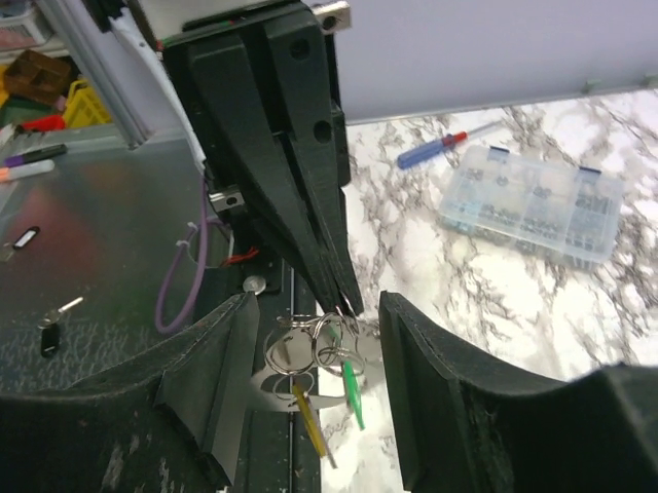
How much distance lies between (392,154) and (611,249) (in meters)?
0.334

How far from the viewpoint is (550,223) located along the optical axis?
49.0 cm

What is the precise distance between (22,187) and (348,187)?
23.22 inches

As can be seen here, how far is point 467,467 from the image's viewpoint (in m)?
0.061

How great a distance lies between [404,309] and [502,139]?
24.06 inches

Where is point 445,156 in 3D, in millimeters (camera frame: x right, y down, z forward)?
(178, -146, 632)

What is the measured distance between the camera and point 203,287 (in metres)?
0.535

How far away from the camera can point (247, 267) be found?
0.540 metres

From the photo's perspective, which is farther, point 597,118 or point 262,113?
point 597,118

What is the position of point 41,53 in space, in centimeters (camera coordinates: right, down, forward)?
(-143.4, -96.6, 196.5)

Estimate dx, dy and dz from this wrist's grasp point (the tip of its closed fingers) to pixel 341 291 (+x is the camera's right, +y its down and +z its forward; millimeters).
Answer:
(10, -1, 26)

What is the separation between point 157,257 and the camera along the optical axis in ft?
1.894

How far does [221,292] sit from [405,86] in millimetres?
482

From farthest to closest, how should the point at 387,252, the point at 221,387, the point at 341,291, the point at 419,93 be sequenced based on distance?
the point at 419,93
the point at 387,252
the point at 341,291
the point at 221,387

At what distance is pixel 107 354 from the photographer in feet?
1.619

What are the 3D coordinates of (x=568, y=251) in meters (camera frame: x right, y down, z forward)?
(0.274, 0.002, 0.465)

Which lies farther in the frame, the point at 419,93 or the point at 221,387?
the point at 419,93

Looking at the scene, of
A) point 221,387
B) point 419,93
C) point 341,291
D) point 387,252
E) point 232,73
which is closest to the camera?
point 221,387

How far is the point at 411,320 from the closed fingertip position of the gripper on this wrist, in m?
0.049

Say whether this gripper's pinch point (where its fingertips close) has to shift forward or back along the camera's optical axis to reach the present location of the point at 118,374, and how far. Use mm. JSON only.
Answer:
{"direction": "back", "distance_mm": 73}

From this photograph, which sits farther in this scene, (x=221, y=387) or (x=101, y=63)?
(x=101, y=63)

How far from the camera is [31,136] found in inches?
31.95

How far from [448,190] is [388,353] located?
0.447 m

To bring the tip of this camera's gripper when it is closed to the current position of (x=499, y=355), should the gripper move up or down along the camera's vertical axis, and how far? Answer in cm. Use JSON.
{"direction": "down", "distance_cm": 9.6}

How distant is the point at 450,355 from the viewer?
0.277 feet

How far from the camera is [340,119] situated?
19.7cm

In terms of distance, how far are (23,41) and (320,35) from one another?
249.7 centimetres
